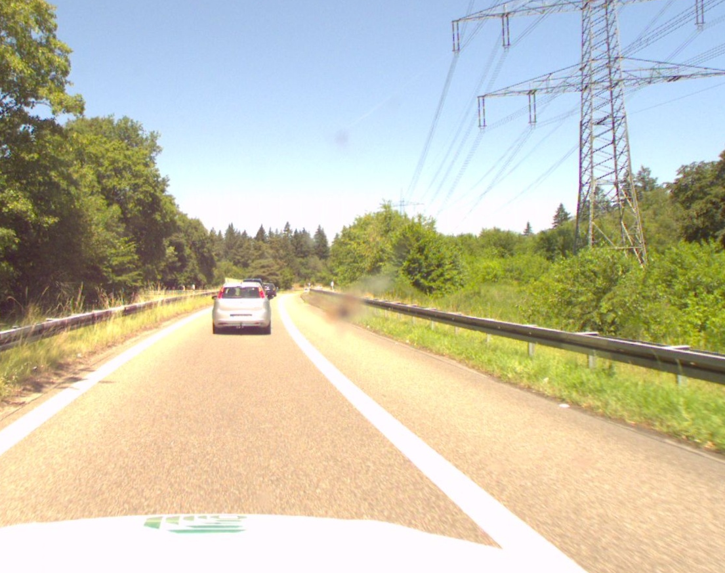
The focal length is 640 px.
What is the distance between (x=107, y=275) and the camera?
32469 millimetres

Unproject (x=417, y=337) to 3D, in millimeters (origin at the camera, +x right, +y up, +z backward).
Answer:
(1073, -1171, -15908)

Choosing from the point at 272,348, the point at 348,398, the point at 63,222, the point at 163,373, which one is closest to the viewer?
the point at 348,398

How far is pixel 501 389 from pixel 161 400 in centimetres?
479

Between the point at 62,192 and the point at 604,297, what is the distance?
22132mm

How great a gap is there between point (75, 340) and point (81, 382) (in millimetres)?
4357

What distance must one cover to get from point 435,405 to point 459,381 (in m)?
2.32

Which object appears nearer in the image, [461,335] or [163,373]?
[163,373]

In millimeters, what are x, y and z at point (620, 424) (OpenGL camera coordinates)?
(2537, -1430, -7735)

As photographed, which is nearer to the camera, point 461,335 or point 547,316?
point 461,335

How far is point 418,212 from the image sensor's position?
7203cm

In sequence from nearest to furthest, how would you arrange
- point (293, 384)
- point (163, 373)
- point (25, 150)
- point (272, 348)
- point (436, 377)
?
1. point (293, 384)
2. point (163, 373)
3. point (436, 377)
4. point (272, 348)
5. point (25, 150)

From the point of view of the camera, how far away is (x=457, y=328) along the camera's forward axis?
17.2m

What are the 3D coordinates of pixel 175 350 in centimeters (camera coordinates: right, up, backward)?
(-403, -138, -1314)

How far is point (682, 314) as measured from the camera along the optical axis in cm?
2057

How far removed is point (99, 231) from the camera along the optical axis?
27890 millimetres

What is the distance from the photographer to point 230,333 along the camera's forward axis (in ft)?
58.7

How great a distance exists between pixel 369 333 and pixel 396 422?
11.9 meters

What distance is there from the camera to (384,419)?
7.32m

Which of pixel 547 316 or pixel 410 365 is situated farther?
pixel 547 316

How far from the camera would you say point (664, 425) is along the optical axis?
7445mm

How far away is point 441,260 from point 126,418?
51059 mm

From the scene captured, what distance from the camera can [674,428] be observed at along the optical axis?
7314mm
